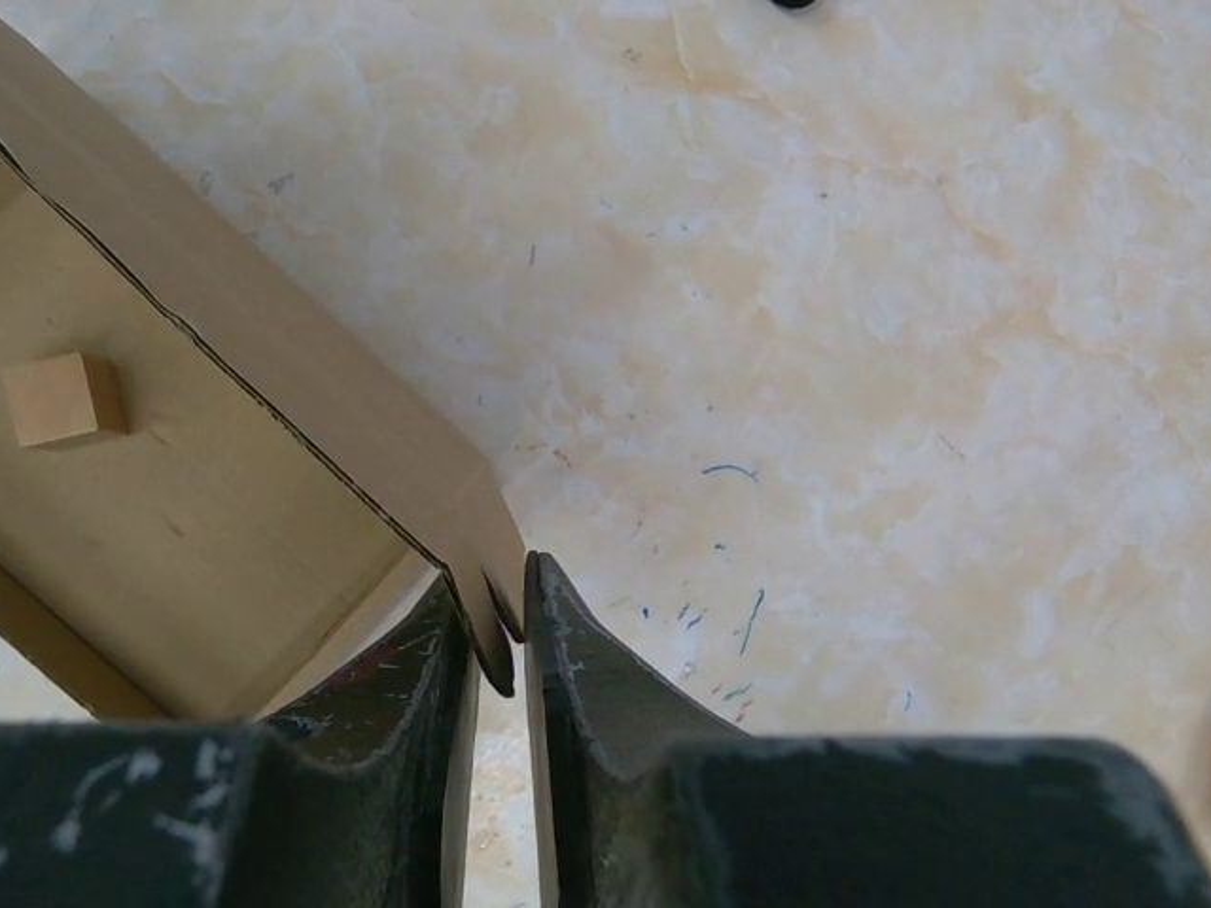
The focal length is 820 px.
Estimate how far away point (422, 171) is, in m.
0.29
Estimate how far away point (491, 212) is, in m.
0.29
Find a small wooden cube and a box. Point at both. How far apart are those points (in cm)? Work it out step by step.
Small wooden cube: at (65, 398), depth ≈ 24.9 cm
Box: at (171, 549), depth ≈ 27.5 cm
Gap across the image ≈ 5.4 cm
Depth gap = 27.5 − 24.9 = 2.6 cm
Straight-line distance = √(gap across the image² + depth gap²) = √(5.4² + 2.6²) = 6.0 cm
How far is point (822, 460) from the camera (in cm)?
29.7
